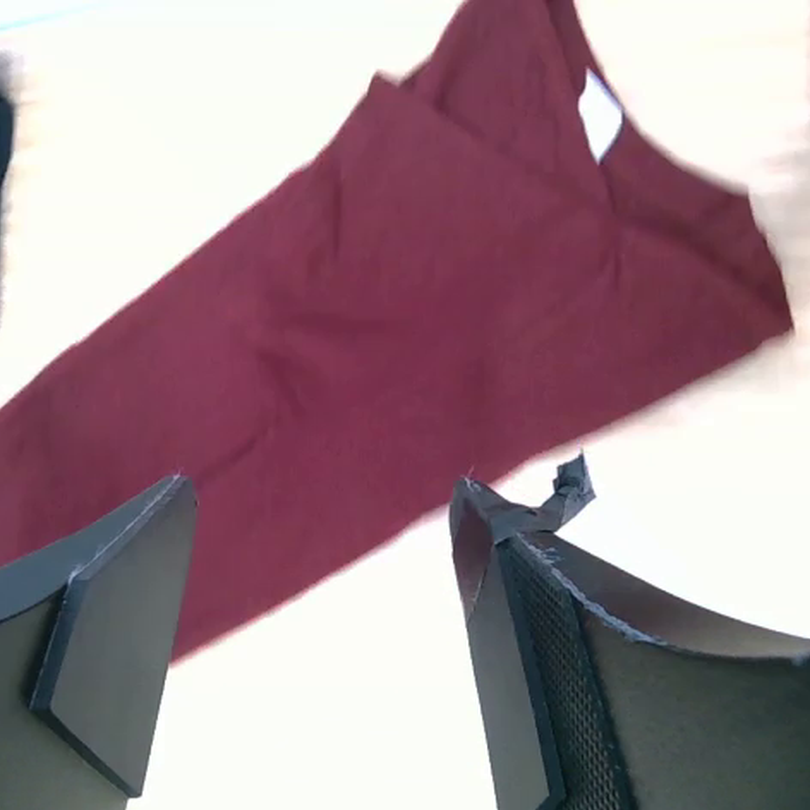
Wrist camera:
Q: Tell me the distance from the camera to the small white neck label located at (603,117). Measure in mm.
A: It's roughly 353 mm from the lens.
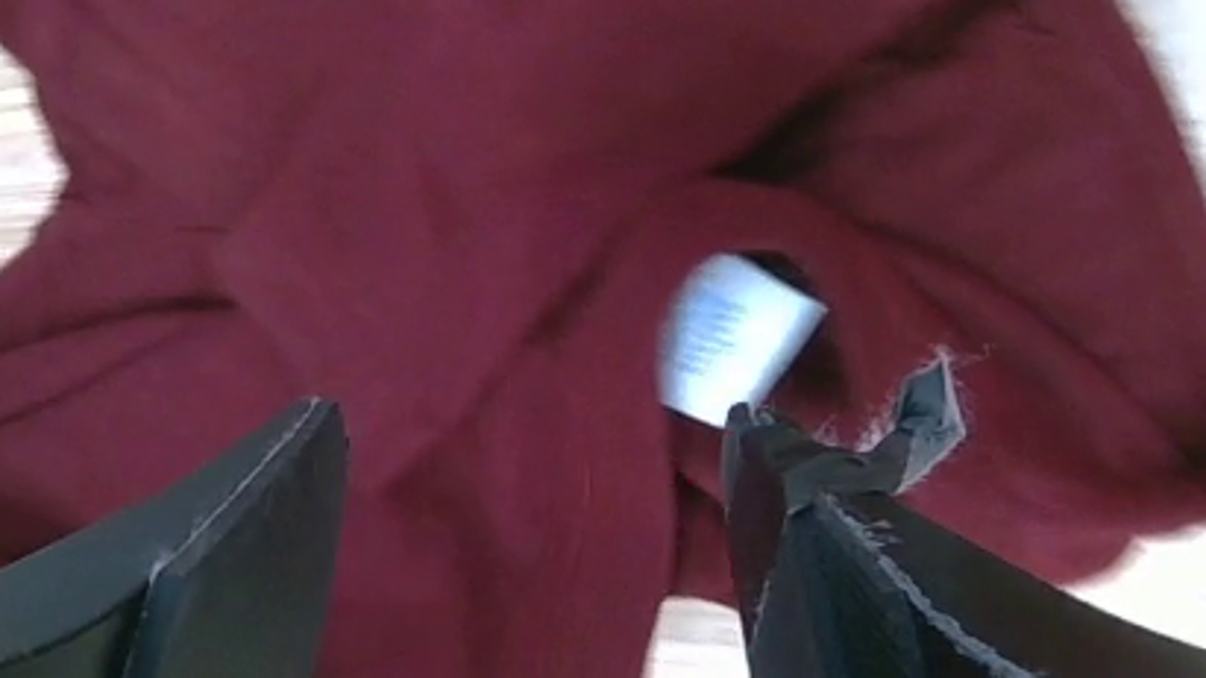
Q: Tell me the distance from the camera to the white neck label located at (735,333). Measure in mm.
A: It's roughly 201 mm from the lens.
